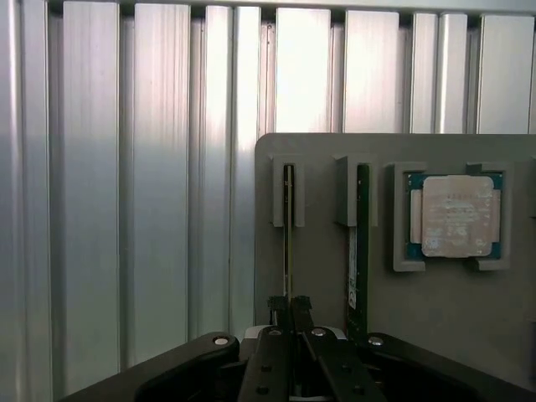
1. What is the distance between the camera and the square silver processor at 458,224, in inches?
That's 6.8 in.
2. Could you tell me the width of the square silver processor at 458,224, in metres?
It's about 0.038 m across.
